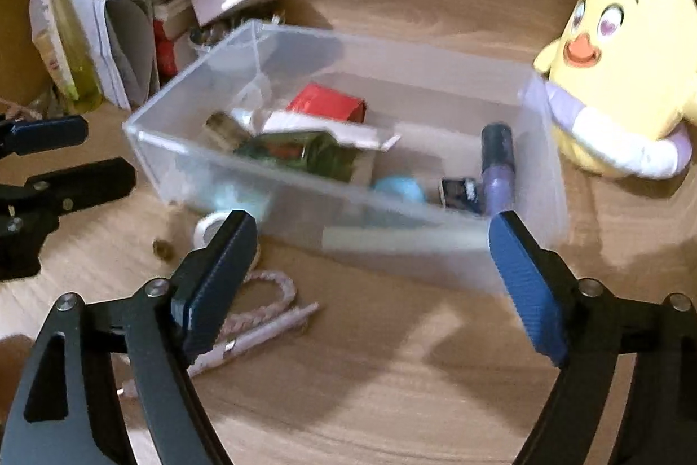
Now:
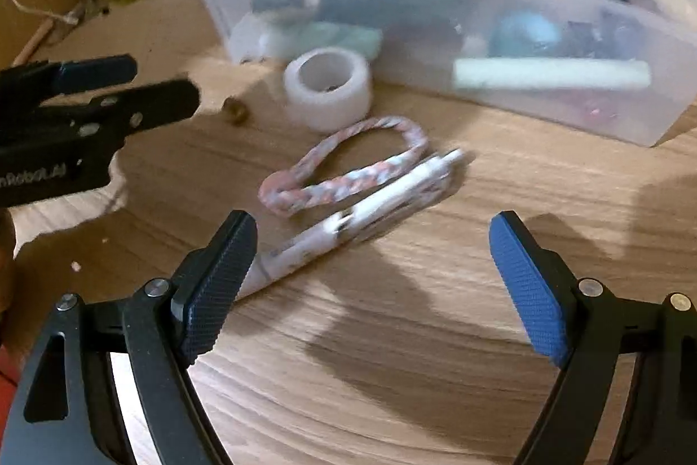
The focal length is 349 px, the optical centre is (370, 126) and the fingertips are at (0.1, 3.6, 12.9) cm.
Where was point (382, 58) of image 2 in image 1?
[271, 218]
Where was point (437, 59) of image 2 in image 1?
[315, 221]
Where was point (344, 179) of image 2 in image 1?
[229, 319]
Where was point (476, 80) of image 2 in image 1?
[339, 245]
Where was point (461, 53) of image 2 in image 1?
[335, 216]
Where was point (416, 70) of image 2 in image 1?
[297, 230]
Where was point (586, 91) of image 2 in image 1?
[433, 256]
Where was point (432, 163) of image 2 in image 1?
[294, 312]
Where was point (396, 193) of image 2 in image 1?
[266, 331]
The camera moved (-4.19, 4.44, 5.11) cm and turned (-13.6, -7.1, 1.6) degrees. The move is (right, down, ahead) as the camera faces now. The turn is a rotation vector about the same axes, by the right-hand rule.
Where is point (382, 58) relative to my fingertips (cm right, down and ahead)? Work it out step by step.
Match in image 1: (271, 218)
Lens distortion: too large to triangulate
Depth ≈ 16.8 cm
Right of the camera = (x − centre x) × depth ÷ focal length = (382 − 370) × 16.8 ÷ 349 = 0.6 cm
Down from the camera = (y − centre y) × depth ÷ focal length = (58 − 126) × 16.8 ÷ 349 = -3.3 cm
Offset = (right, down, depth) − fingertips = (0.6, -3.3, 16.8) − (0.1, 3.6, 12.9) = (0.5, -6.9, 3.9) cm
Between the fingers? no
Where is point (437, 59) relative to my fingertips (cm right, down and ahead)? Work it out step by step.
Match in image 1: (315, 221)
Lens distortion: too large to triangulate
Depth ≈ 15.6 cm
Right of the camera = (x − centre x) × depth ÷ focal length = (437 − 370) × 15.6 ÷ 349 = 3.0 cm
Down from the camera = (y − centre y) × depth ÷ focal length = (59 − 126) × 15.6 ÷ 349 = -3.0 cm
Offset = (right, down, depth) − fingertips = (3.0, -3.0, 15.6) − (0.1, 3.6, 12.9) = (2.9, -6.6, 2.7) cm
Between the fingers? no
